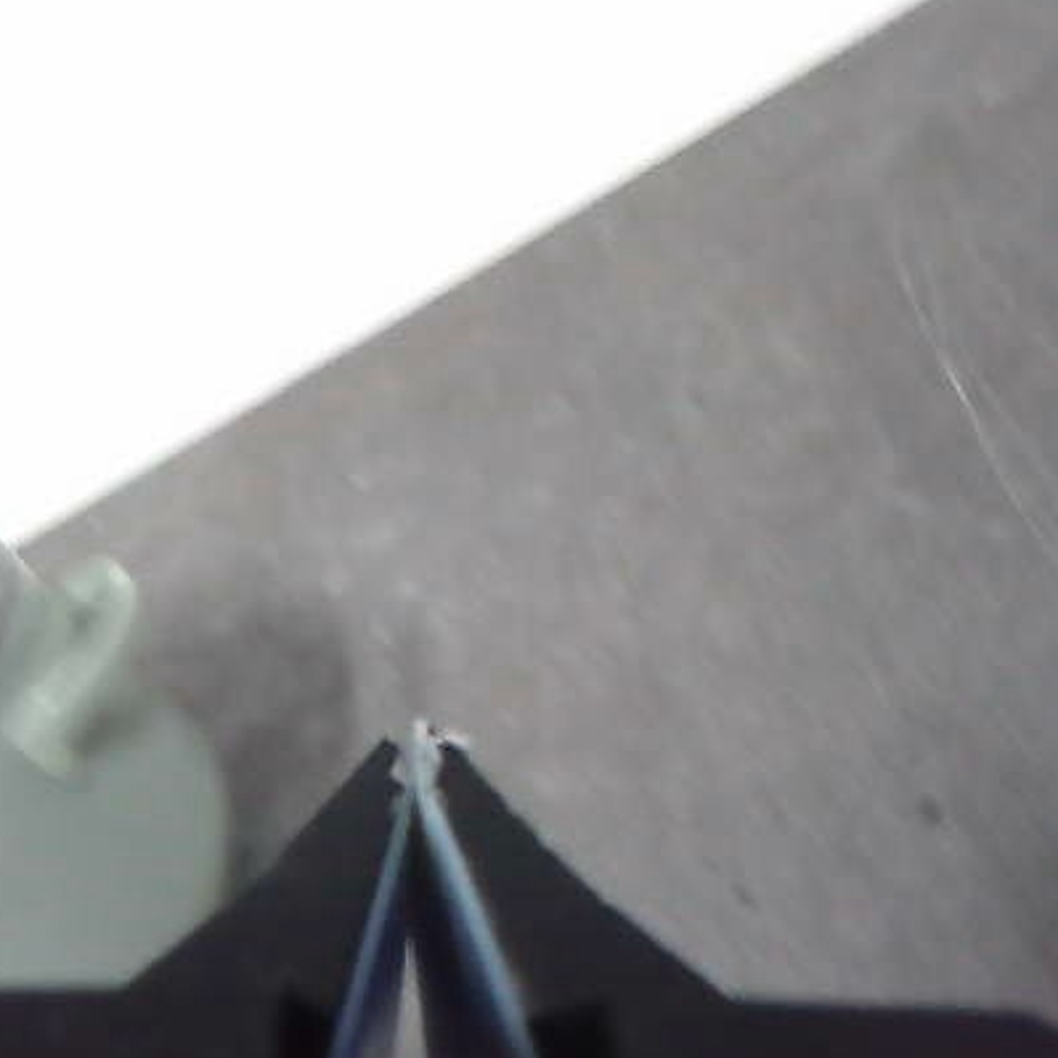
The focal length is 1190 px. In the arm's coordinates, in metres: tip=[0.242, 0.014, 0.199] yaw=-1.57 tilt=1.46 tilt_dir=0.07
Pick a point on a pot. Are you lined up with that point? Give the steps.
Pot: at (6, 860)
Spot straight below the gripper: below the image
Offset right in the image ≈ -0.179 m
Offset up in the image ≈ 0.145 m
Image right, in the arm's axes = (cos(yaw), sin(yaw)) = (cos(-1.57), sin(-1.57)) = (0.001, -1.000)
Image up, in the arm's axes = (-sin(yaw), cos(yaw)) = (1.000, 0.001)
Move = offset right × image right + offset up × image up = -0.179 × (0.001, -1.000) + 0.145 × (1.000, 0.001) = (0.145, 0.179) m
Target = tip + move = (0.242, 0.014) + (0.145, 0.179) = (0.387, 0.193) m
Length of the move = √(0.145² + 0.179²) = 0.230 m
Lined up (within 0.02 m)? 0.230 ≥ 0.02, so no
